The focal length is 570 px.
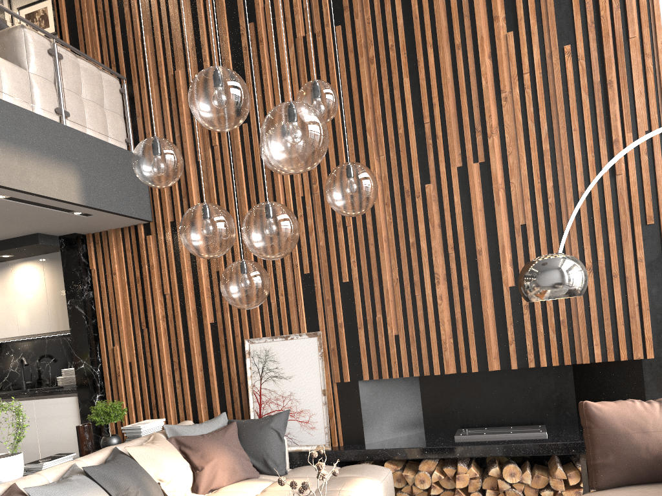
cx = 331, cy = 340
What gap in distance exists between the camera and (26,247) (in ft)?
17.6

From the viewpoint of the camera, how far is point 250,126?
4.95m

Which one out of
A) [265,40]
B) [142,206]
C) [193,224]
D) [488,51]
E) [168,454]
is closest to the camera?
[193,224]

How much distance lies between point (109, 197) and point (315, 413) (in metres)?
2.51

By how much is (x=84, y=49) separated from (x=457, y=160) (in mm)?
3770

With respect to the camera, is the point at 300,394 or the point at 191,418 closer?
the point at 300,394

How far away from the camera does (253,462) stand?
174 inches

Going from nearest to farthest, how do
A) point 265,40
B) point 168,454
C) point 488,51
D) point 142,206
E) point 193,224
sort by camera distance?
point 193,224, point 168,454, point 488,51, point 265,40, point 142,206

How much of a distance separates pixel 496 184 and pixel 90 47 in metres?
4.05

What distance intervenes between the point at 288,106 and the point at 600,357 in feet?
10.7

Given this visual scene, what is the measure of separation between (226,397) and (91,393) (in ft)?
4.58

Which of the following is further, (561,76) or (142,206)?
(142,206)

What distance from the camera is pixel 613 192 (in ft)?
13.4

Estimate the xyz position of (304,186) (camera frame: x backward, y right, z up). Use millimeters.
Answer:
(-4802, -228, 1300)

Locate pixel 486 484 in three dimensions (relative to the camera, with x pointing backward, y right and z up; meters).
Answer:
(-4.33, 1.19, -1.10)

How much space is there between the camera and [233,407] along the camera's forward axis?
5.15m

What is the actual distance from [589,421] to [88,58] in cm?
479

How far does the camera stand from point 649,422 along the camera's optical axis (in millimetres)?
3139

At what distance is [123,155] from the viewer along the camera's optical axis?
4.98m

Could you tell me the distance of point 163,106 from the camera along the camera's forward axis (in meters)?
5.17

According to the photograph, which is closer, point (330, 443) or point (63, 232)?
point (330, 443)

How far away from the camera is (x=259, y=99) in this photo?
4.89 metres

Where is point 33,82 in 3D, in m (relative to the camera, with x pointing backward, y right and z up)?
(-4.19, -2.20, 1.91)
